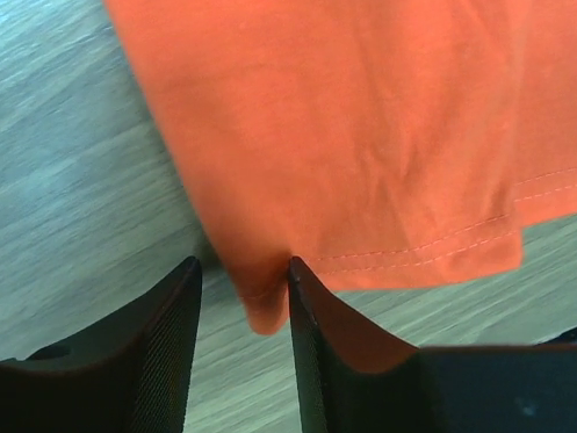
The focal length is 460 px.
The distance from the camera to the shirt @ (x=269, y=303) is 16 centimeters.
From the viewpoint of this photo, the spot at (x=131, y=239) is 14 centimeters away.
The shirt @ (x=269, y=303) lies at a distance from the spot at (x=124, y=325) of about 7 centimeters.
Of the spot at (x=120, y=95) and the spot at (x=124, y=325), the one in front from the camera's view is the spot at (x=124, y=325).
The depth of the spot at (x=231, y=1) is 11 centimeters.
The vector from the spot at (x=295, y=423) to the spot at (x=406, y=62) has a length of 16 centimeters.
